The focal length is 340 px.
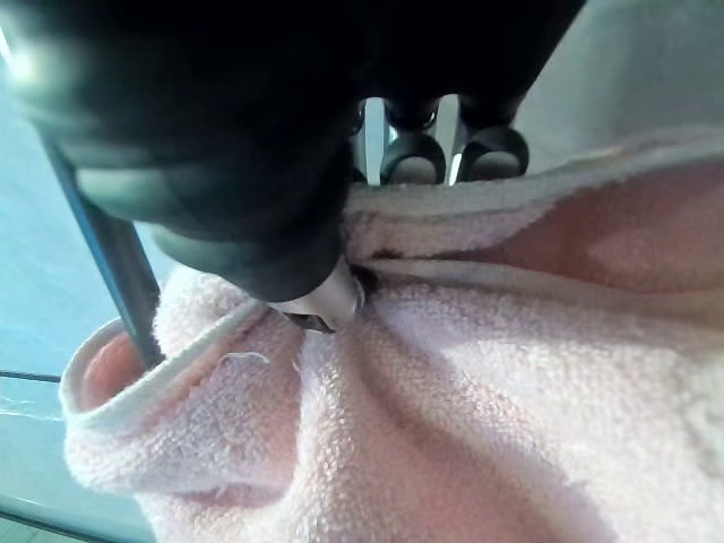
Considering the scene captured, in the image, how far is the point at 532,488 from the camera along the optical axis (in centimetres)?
10.2

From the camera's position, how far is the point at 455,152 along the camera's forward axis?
0.429 ft

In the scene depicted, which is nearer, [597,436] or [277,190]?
[277,190]

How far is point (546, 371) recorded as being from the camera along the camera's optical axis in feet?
0.336

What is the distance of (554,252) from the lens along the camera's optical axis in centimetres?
11.6

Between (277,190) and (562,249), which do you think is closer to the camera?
(277,190)

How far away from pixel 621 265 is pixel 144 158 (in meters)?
0.142

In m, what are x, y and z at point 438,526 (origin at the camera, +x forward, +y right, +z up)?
(0.097, 0.025, -0.069)

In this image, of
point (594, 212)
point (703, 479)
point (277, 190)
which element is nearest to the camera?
point (277, 190)

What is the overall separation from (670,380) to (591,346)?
0.93 inches

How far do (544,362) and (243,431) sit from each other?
0.089 meters

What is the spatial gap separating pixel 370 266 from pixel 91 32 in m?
0.084

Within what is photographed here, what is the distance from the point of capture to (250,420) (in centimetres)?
9.3

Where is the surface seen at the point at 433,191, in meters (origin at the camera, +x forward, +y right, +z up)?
(0.104, 0.025, 0.028)

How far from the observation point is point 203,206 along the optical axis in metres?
0.054

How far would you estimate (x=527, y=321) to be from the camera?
105mm

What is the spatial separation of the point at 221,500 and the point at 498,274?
107 mm

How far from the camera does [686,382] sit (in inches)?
3.88

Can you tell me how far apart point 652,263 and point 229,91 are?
14.1cm

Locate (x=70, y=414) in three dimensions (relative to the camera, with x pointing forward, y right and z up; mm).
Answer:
(108, -89, -41)

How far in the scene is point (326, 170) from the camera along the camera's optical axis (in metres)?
0.063

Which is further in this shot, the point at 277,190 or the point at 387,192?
the point at 387,192

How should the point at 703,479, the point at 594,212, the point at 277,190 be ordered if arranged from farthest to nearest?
1. the point at 594,212
2. the point at 703,479
3. the point at 277,190
